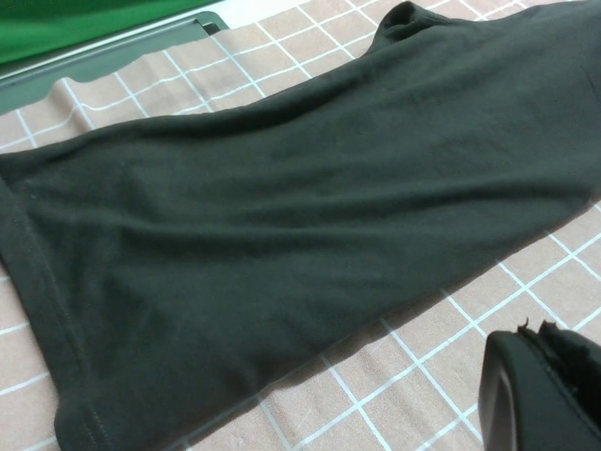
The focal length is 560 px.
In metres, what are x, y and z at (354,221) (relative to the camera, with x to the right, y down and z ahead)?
(0.037, -0.003, 0.386)

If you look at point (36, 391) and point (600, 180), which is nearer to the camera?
point (36, 391)

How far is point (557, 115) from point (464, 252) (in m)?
0.153

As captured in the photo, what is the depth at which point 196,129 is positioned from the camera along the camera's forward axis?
450 mm

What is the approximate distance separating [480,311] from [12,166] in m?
0.351

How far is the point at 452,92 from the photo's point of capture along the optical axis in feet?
1.476

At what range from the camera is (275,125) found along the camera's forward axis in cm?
44.9

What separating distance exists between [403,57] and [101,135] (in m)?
0.256

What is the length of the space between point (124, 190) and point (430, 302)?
0.773 ft

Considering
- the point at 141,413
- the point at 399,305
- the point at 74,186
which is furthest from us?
the point at 74,186

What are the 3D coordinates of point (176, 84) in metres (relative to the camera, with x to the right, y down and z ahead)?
(-0.108, -0.123, 0.500)

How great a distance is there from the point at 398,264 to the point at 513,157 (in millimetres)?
125

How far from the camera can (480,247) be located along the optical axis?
0.401m

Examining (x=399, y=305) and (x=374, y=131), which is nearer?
(x=399, y=305)

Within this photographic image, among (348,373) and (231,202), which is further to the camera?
(231,202)

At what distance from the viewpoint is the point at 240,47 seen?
1.750 ft

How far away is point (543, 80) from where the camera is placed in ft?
1.554

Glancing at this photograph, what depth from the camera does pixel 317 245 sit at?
381 millimetres

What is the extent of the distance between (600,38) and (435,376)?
1.206ft

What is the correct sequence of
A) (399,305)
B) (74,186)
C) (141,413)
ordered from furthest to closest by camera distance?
(74,186) > (399,305) > (141,413)

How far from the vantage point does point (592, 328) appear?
1.209ft

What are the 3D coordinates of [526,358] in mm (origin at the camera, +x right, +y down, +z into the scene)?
(41, 24, 100)

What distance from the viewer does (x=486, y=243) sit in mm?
402
